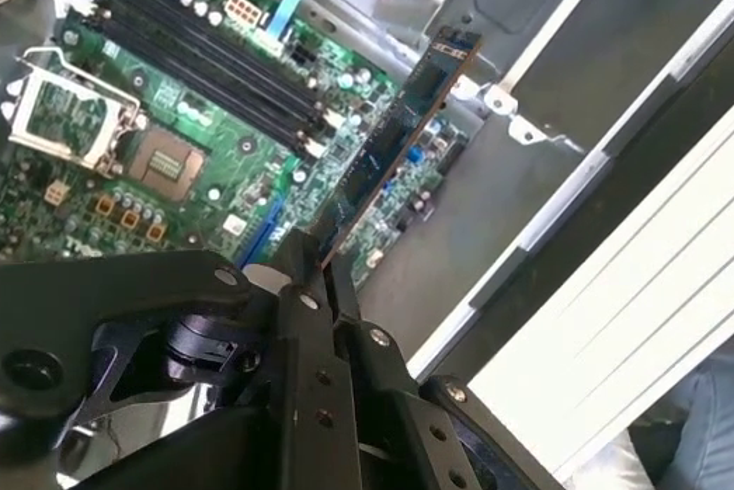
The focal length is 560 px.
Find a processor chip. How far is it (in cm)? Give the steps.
Location: (167, 164)
Edges: (139, 149), (193, 180)
Apparent size = √((193 - 139)² + (180 - 149)²) = 62 px
True size ≈ 3.9 cm
Depth = focal length · true size / apparent size = 560 · 3.9 / 62 = 35.2 cm
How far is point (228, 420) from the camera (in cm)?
8.4
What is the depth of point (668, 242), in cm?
40.3
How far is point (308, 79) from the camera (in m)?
0.329
